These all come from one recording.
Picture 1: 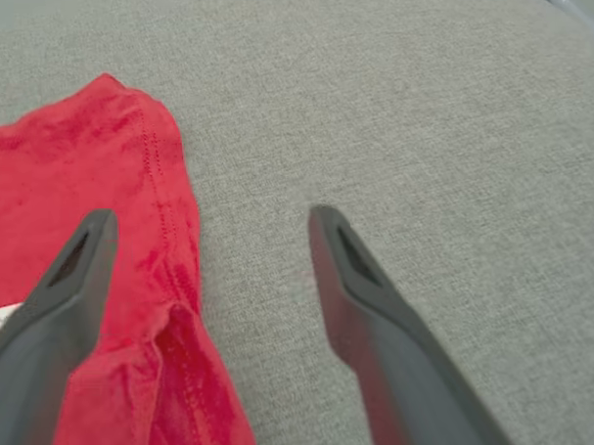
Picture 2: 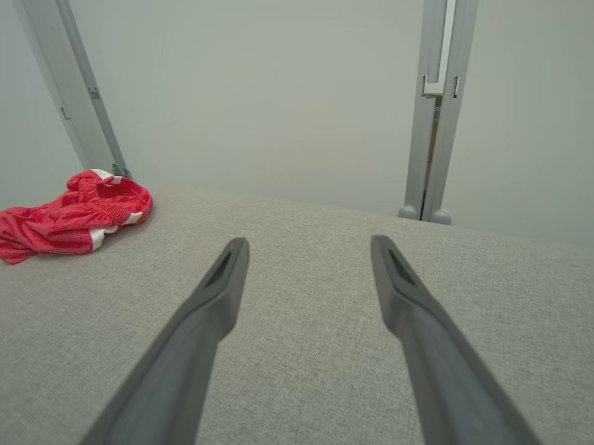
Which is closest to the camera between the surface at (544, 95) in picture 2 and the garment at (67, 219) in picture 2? garment at (67, 219) in picture 2
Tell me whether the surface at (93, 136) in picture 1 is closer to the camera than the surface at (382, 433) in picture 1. no
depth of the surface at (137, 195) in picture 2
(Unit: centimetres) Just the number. 47.0
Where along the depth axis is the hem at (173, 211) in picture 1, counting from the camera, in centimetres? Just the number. 20.3
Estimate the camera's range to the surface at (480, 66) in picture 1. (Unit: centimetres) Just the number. 29.5
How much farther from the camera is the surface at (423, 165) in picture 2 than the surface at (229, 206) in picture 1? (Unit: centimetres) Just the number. 40.2
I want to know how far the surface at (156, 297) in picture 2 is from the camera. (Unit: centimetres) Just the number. 28.2
